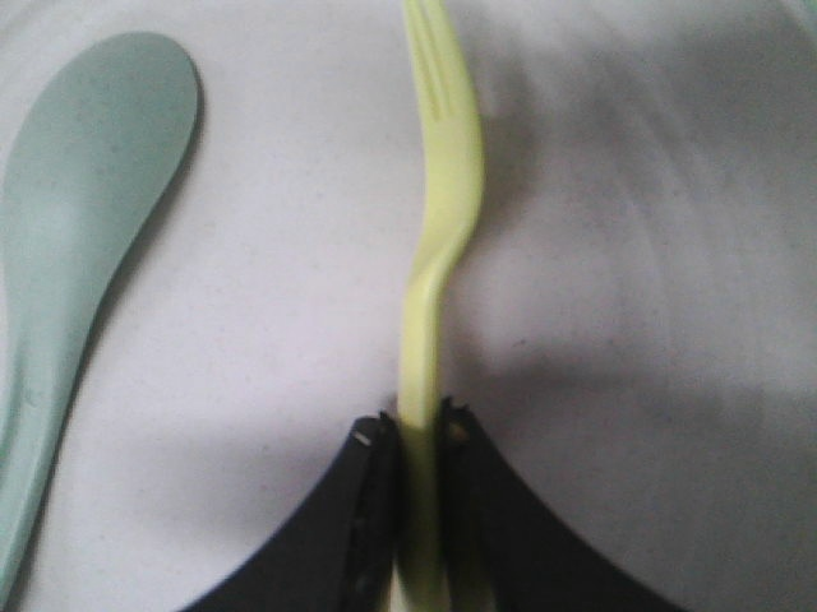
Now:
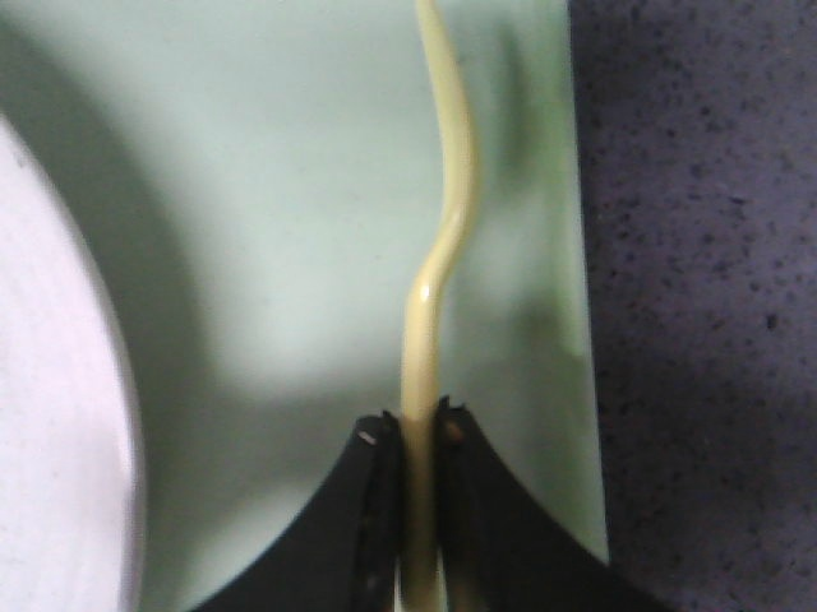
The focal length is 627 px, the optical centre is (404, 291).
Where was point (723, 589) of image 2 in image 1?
out of view
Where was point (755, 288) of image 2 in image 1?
out of view
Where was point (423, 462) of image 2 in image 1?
moved
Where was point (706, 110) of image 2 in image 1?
out of view
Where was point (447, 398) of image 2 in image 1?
moved
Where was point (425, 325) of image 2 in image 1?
moved
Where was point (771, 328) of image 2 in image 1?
out of view
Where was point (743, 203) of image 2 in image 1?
out of view
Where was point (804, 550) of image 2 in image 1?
out of view
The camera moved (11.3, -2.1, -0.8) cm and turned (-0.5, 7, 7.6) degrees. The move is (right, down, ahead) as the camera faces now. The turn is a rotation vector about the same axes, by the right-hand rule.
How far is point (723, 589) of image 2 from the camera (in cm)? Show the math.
Same point in image 1: out of view, so can't triangulate
Depth ≈ 14.1 cm
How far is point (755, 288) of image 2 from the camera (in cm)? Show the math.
Same point in image 1: out of view, so can't triangulate
Depth ≈ 14.2 cm
